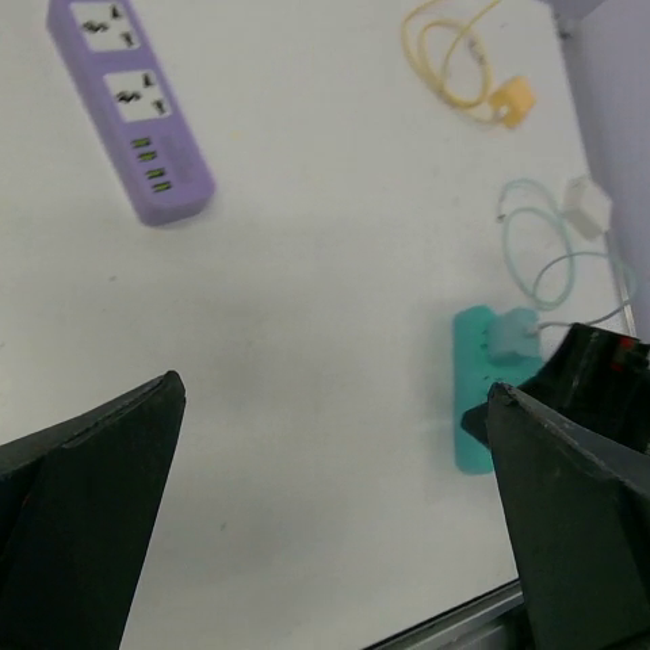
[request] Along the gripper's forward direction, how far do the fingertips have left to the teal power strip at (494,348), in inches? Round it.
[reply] That'd be 8 inches.
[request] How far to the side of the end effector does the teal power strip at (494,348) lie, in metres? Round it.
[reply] About 0.13 metres to the right, I think.
